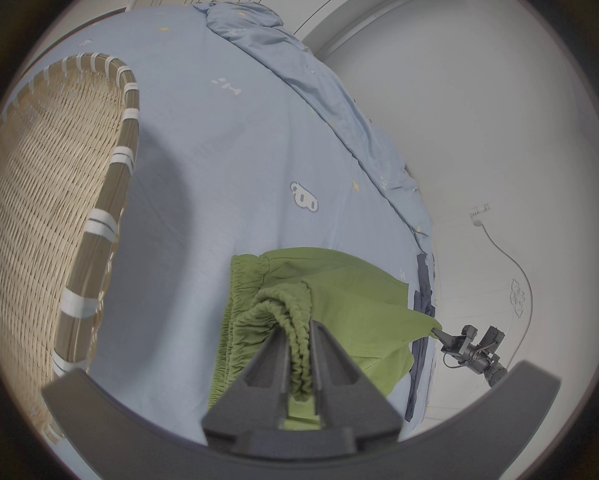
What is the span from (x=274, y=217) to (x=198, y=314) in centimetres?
12.5

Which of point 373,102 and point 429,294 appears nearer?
point 429,294

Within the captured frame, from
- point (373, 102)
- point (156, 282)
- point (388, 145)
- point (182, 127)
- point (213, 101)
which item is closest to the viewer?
point (156, 282)

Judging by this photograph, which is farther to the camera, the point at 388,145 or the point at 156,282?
the point at 388,145

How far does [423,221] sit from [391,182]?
0.361 meters

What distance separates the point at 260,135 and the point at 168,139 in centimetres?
12.3

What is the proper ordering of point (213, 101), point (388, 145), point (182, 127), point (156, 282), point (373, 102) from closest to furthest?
point (156, 282)
point (182, 127)
point (213, 101)
point (388, 145)
point (373, 102)

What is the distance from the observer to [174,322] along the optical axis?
97mm

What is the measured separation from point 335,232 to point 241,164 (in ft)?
0.556

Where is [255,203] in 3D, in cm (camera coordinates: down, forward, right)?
(-4.0, 17.2, -4.8)

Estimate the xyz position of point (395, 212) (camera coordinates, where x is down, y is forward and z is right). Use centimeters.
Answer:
(-10.1, 52.6, 34.6)

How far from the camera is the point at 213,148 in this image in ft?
0.498

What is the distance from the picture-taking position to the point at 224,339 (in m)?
0.116

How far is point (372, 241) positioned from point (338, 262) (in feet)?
0.541

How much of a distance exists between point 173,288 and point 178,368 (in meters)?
0.066

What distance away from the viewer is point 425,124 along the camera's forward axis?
93.8cm

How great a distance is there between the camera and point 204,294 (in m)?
0.119

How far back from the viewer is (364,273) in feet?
0.844

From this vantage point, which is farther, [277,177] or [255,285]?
[277,177]

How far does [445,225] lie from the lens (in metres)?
1.017

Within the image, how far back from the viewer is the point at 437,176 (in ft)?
4.137

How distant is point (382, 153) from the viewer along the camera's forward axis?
1.470ft

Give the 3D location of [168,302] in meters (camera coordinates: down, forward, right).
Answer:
(0.048, 0.098, -0.101)
